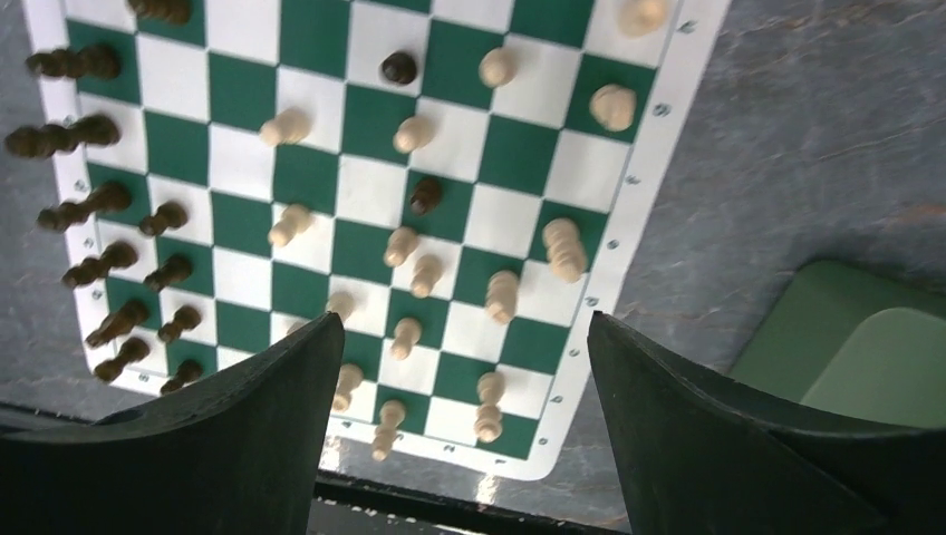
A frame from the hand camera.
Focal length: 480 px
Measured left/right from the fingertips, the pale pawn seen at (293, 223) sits 9 centimeters left.
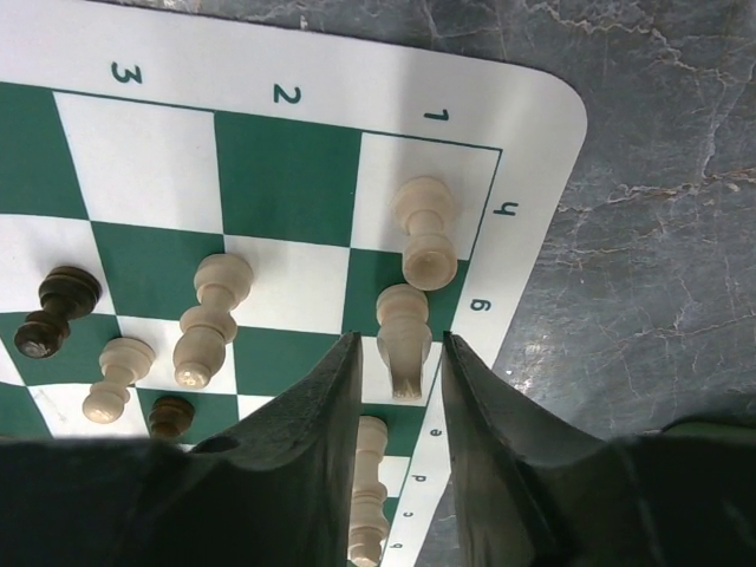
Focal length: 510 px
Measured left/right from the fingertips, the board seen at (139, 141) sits 7 centimeters left.
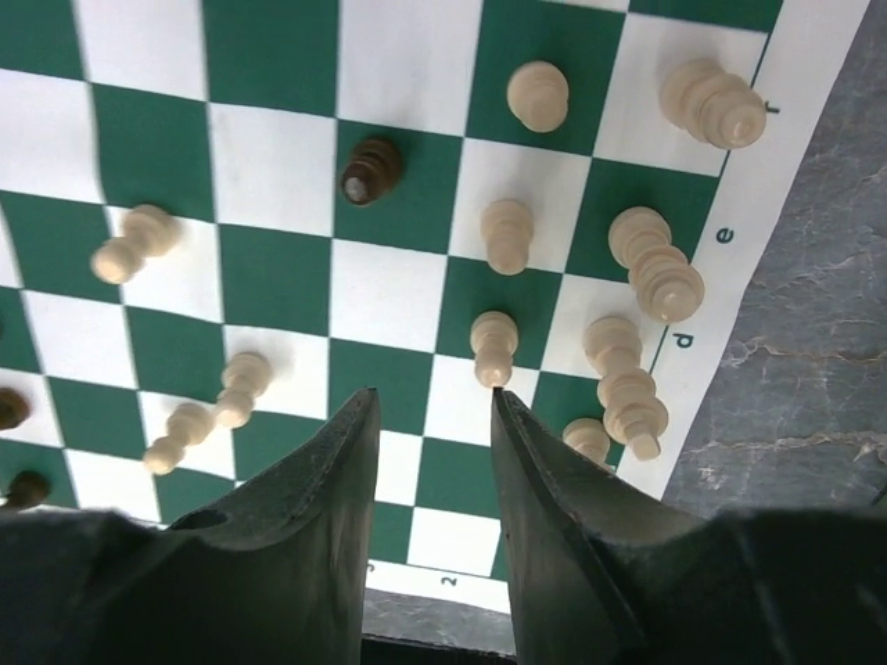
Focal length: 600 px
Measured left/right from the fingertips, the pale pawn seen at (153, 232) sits 9 centimeters left.
